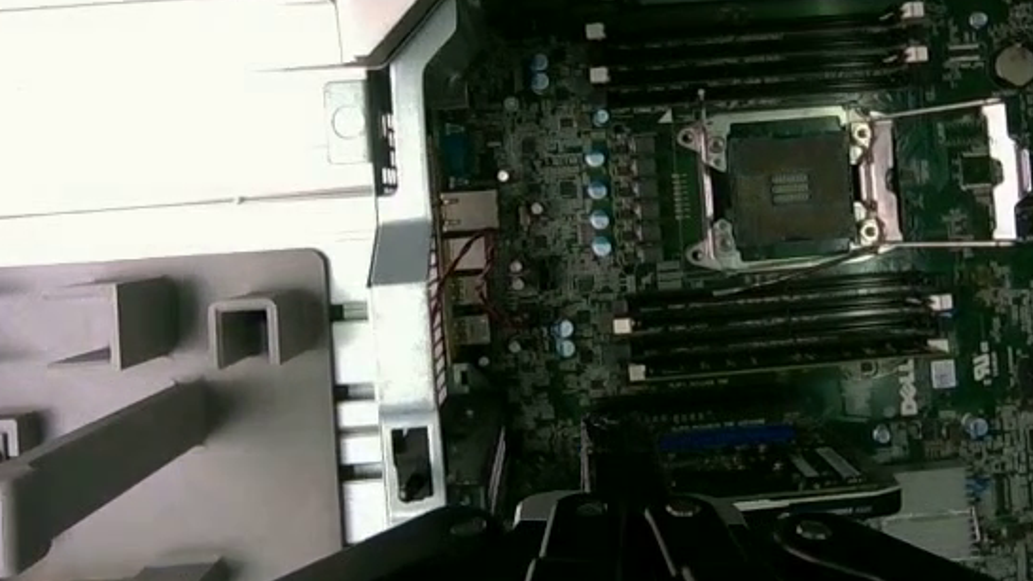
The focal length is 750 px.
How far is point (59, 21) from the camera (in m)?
0.37
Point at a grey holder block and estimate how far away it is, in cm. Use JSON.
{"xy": [133, 311], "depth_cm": 33.6}
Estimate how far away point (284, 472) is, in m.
0.36
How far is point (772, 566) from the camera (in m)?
0.10
